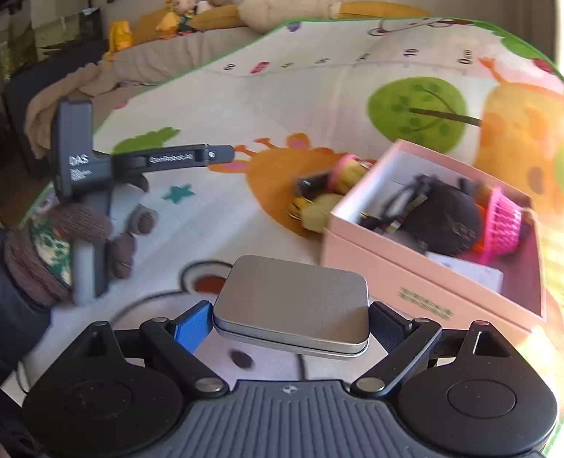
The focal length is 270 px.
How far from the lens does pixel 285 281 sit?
140 millimetres

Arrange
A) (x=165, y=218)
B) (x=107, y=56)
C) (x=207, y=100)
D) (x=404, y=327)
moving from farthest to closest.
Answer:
1. (x=107, y=56)
2. (x=207, y=100)
3. (x=165, y=218)
4. (x=404, y=327)

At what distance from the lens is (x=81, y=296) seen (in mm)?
199

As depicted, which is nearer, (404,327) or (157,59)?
(404,327)

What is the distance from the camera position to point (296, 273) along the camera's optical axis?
0.144 metres

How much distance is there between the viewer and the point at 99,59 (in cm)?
140.3

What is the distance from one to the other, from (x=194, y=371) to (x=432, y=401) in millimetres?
58

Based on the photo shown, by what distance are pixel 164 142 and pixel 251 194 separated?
0.270 m

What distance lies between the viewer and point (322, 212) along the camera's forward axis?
0.924 feet

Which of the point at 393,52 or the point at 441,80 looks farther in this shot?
the point at 393,52

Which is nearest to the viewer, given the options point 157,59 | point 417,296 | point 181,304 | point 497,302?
point 497,302

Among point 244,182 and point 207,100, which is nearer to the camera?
point 244,182

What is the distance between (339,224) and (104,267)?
214 millimetres

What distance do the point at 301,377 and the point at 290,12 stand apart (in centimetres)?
105.3

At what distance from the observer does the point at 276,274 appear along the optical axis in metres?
0.144

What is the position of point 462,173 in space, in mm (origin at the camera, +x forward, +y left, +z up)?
(287, -227, 72)

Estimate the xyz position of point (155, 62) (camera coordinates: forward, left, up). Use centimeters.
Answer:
(124.6, 73.8, 97.0)

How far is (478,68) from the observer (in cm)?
30.0

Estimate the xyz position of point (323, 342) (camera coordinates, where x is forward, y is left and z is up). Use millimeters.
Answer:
(111, -18, -49)

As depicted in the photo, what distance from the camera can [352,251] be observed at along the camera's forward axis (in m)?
0.217

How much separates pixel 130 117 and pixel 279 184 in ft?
1.613

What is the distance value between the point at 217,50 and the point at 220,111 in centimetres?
74.8

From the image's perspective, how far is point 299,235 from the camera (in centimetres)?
29.3
